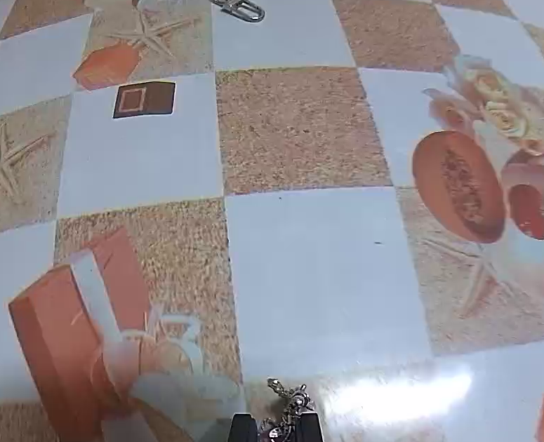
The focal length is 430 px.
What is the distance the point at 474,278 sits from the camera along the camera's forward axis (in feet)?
0.485

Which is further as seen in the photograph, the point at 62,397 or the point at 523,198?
the point at 523,198

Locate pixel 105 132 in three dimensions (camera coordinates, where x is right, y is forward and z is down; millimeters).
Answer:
(-68, 169, -39)

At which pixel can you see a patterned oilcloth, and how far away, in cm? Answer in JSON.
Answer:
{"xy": [293, 132], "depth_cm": 17.2}

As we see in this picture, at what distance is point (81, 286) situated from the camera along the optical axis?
139 millimetres

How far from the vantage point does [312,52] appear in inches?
7.68

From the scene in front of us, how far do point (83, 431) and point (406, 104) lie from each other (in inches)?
7.17

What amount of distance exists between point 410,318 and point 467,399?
0.116 ft

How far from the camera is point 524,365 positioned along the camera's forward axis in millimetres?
134

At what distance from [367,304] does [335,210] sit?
36mm

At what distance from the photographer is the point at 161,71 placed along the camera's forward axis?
7.29 inches

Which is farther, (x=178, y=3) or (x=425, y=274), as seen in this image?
(x=178, y=3)

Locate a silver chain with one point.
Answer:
(281, 441)

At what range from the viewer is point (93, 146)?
16.6 cm

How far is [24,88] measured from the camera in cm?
18.2

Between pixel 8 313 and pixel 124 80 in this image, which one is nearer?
pixel 8 313

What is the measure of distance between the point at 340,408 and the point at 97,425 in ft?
0.257

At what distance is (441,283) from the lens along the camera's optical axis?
0.479ft

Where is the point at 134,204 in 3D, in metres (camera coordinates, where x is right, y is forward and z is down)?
(-0.050, 0.154, -0.007)
